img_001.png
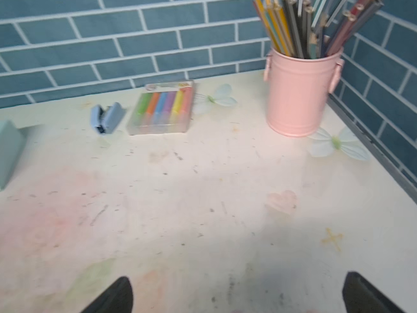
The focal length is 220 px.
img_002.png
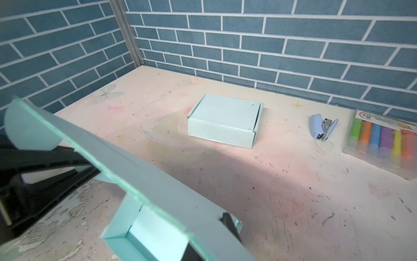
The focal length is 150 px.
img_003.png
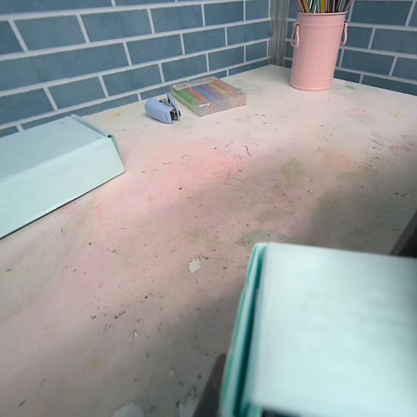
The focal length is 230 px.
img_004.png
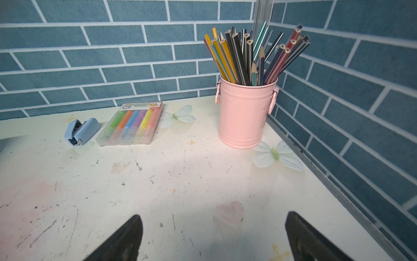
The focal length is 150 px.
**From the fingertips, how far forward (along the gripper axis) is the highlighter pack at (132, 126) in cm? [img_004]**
22.8 cm.

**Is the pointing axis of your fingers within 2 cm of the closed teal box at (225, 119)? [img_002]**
No.

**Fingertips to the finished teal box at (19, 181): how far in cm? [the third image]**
26.0 cm.

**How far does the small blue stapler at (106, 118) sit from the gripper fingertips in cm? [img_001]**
36.8 cm.

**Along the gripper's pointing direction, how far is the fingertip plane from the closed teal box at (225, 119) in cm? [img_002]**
23.9 cm.

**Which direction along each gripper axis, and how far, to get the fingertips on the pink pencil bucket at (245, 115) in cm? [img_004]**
5.8 cm right / 0.6 cm up / 17.1 cm forward.

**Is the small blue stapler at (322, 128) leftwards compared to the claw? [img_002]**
No.

